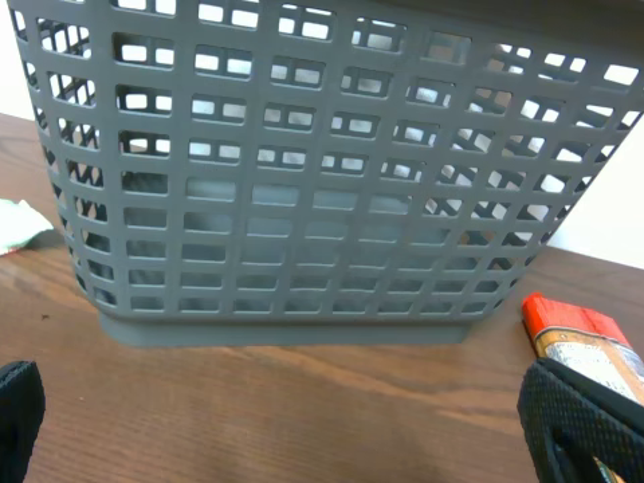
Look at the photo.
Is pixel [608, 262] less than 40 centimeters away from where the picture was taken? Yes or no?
no
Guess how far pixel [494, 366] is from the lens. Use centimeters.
Approximately 38.1 centimeters.
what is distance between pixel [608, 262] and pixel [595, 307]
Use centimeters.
It comes to 15.0 centimeters.
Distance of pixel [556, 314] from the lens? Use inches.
The depth is 16.5 inches.
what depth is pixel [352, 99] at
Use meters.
0.214 meters.
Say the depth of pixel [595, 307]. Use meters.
Somewhere near 0.503 meters.
